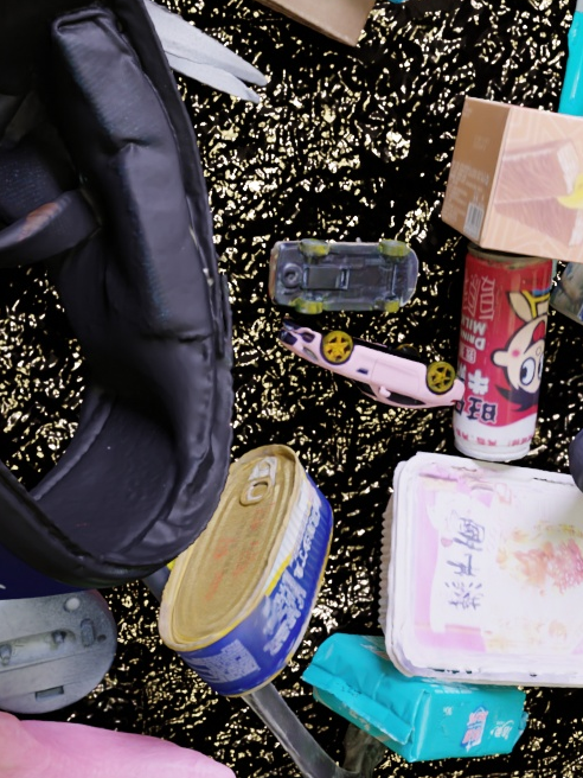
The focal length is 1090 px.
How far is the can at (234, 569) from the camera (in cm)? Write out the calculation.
Edge pixels: (312, 480), (195, 672)
True size ≈ 12.8 cm
Size in the image = √((312 - 195)² + (672 - 480)²) = 225 px
Depth = focal length × true size / size in the image = 1090 × 12.8 / 225 = 62.0 cm
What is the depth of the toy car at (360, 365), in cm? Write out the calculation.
Edge pixels: (279, 341), (463, 396)
True size ≈ 11.5 cm
Size in the image = √((463 - 279)² + (396 - 341)²) = 192 px
Depth = focal length × true size / size in the image = 1090 × 11.5 / 192 = 65.3 cm
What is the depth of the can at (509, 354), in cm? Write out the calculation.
Edge pixels: (511, 254), (489, 461)
True size ≈ 13.1 cm
Size in the image = √((511 - 489)² + (461 - 254)²) = 208 px
Depth = focal length × true size / size in the image = 1090 × 13.1 / 208 = 68.6 cm
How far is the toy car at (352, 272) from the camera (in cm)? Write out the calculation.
Edge pixels: (269, 276), (418, 276)
True size ≈ 8.7 cm
Size in the image = 418 - 269 = 149 px
Depth = focal length × true size / size in the image = 1090 × 8.7 / 149 = 63.6 cm
